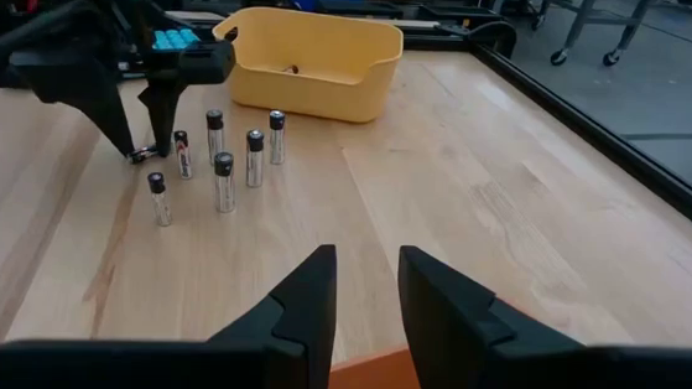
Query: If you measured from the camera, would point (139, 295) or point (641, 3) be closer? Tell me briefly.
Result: Weighing point (139, 295) against point (641, 3) for camera distance, the nearer is point (139, 295).
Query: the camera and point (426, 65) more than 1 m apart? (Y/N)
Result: N
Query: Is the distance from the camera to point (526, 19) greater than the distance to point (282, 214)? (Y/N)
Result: Y
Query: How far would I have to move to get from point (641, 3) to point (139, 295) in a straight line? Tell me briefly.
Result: Measured point to point, point (641, 3) and point (139, 295) are 3.897 m apart.
